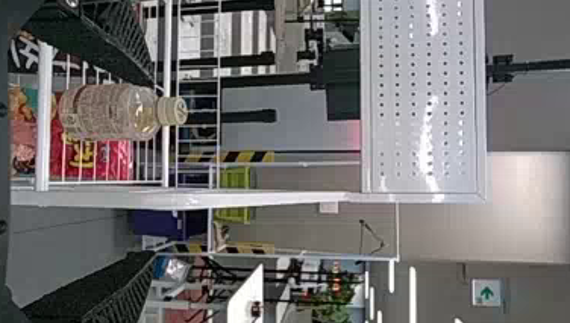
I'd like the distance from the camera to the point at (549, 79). roughly 2.28 m
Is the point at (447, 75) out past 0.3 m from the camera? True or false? true
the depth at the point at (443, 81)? roughly 0.53 m
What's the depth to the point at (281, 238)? roughly 2.22 m
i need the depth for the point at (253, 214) roughly 2.06 m
